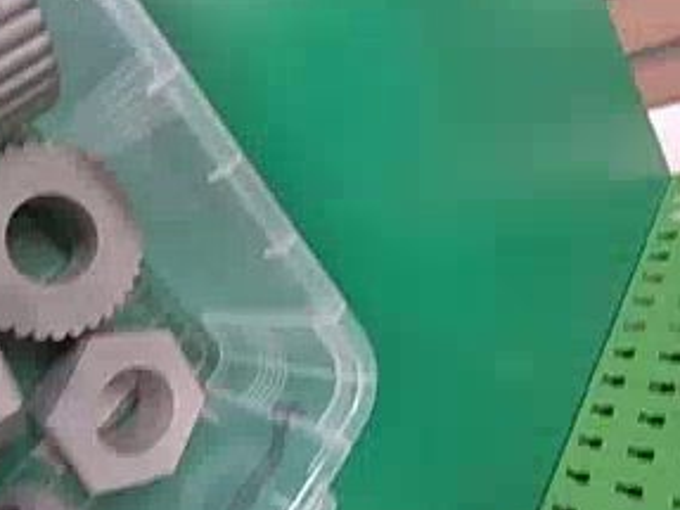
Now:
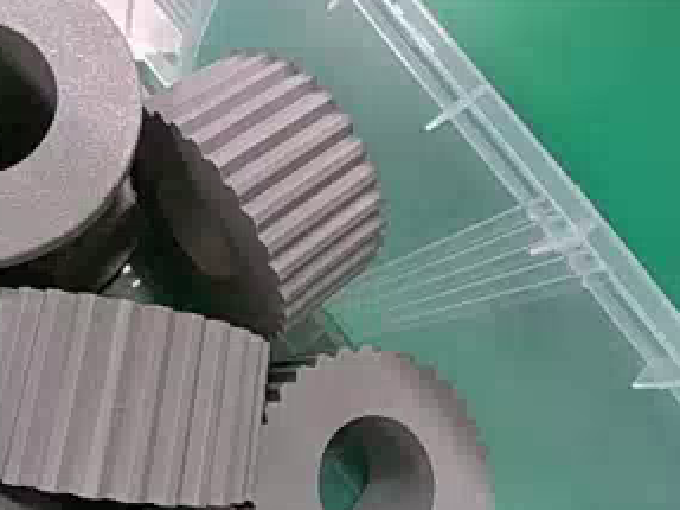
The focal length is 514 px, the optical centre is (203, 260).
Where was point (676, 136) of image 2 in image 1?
[312, 55]
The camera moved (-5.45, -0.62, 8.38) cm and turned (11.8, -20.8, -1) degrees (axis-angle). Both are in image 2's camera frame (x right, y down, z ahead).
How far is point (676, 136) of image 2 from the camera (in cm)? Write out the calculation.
Same point in image 1: (312, 55)
Lens distortion: too large to triangulate
Depth by eye ≈ 34.4 cm
